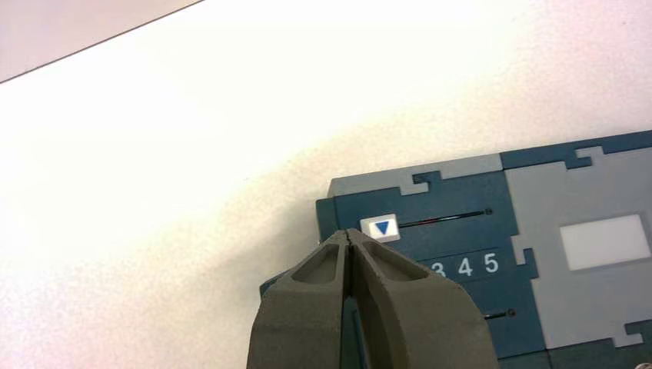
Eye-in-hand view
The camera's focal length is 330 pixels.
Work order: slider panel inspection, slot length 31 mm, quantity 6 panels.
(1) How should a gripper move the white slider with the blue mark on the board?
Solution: Grip it lightly by its sides and push it gently along its slot, without pulling upward.
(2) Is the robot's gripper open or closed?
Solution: Closed, or nearly so
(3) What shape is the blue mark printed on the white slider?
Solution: It is a triangle pointing downward, toward the numbers.
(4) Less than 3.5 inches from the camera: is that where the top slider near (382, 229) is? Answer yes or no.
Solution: no
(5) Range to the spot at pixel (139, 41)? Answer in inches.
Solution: approx. 11.5 inches
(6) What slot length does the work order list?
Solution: The work order lists a slot length of 31 mm.
